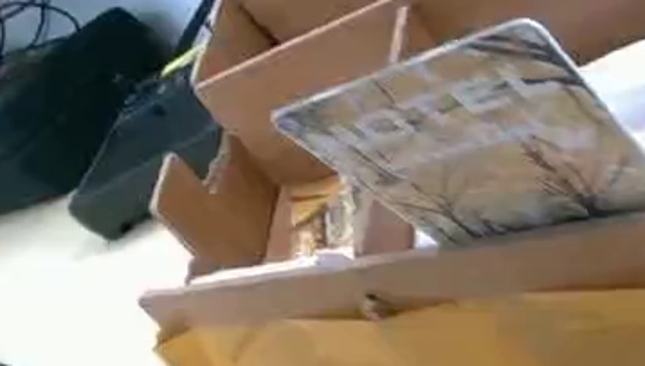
Tell me how far into the scene the spot at pixel x=4, y=345 sits, measured from the camera. Give it in centimetres. A rough figure will do. Leave out the unit.
Answer:
50
I want to know how far the spot at pixel x=361, y=62 is from the spot at pixel x=503, y=123. Give it in centimetres. A rough figure will do. Leave out the unit.
Answer:
11
the depth at the spot at pixel x=555, y=127? Give it in centimetres. A rough figure will do. Leave out the unit.
Answer:
12
Guess how far the spot at pixel x=361, y=62 is from the lens. Give it in centimetres. A rough figure will do. Leave out the unit.
Answer:
22
Estimate the real-world distance between the spot at pixel x=27, y=8 and the spot at pixel x=4, y=345. Give it in centimetres. A rough figure will do. Leave out the unit.
Answer:
41
Let me know the depth of the spot at pixel x=503, y=123. Give it in centimetres. A rough figure will do. Leave out the unit.
Answer:
12
